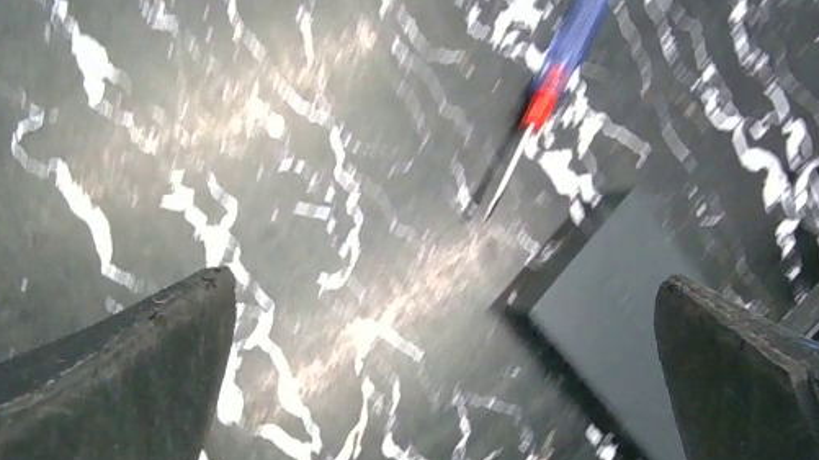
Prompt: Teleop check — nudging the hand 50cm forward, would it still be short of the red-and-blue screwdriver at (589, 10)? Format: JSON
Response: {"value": false}

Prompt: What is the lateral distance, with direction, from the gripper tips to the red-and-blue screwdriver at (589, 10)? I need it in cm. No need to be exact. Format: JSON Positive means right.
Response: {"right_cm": 8}

